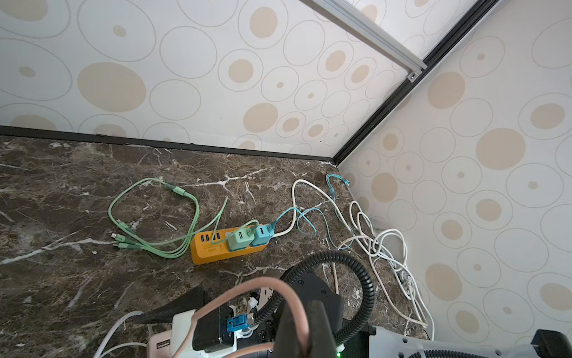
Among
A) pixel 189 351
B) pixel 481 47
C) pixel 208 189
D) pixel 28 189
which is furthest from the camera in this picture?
pixel 481 47

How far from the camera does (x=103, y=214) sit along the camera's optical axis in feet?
1.452

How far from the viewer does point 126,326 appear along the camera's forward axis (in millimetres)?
372

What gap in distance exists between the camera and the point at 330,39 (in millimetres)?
568

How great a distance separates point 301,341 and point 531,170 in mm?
785

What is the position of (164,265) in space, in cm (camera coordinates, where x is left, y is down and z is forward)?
(21.7, 14.4, 44.6)

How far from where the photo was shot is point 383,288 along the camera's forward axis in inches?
27.23

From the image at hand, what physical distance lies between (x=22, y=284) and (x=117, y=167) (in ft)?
0.724

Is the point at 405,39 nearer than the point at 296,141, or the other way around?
the point at 405,39

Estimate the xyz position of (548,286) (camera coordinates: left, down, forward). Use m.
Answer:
(-0.637, 0.243, 0.533)

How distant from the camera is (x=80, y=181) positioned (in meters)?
0.455

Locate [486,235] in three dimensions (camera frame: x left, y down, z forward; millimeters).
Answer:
(-562, 146, 629)

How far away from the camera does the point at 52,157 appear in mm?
456

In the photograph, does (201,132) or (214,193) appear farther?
(201,132)

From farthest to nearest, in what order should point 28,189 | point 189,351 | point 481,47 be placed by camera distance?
1. point 481,47
2. point 28,189
3. point 189,351

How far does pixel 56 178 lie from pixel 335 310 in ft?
1.645

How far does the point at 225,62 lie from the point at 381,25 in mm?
393

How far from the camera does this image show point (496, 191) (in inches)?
24.07

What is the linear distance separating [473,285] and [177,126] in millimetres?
906

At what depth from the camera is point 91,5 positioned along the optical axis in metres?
0.381

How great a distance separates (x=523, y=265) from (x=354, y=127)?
2.030 ft

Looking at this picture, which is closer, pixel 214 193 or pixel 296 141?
pixel 214 193

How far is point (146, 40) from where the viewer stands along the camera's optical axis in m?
0.443
